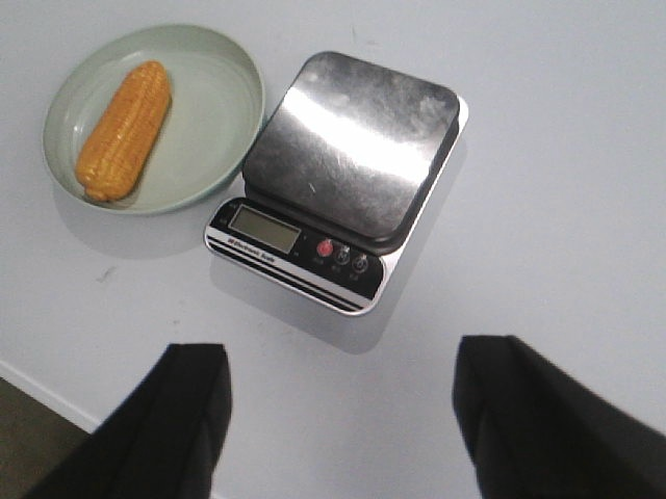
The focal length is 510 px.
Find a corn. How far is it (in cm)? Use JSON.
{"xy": [114, 153], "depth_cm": 41.4}
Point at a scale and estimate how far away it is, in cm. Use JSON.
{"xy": [343, 166], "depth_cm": 38.9}
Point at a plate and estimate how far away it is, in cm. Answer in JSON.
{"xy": [213, 120], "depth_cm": 46.2}
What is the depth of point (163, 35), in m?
0.487
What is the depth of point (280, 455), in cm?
34.5
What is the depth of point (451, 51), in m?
0.474
